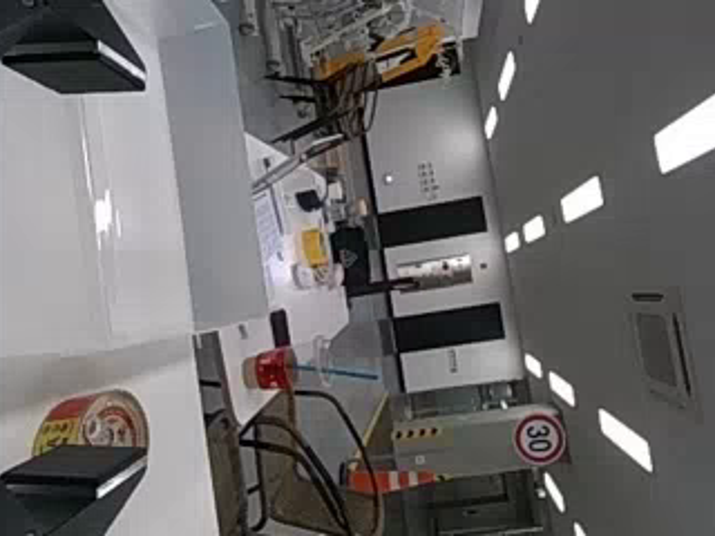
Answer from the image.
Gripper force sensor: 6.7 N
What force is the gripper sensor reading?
6.7 N
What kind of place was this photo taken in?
An indoor workshop or lab space
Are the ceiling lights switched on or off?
Switched on
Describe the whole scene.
The view is turned on its side, with dark gripper fingers at the left edge near a roll of tape on a white surface. Beyond it is a cluttered white table with papers and small items, and a chair beside it. Further back are pale walls with dark panels, a round sign showing 30, an orange and white striped cone and a grey ceiling with bright lights.
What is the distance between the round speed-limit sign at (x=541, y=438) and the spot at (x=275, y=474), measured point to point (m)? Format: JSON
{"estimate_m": 3.27}
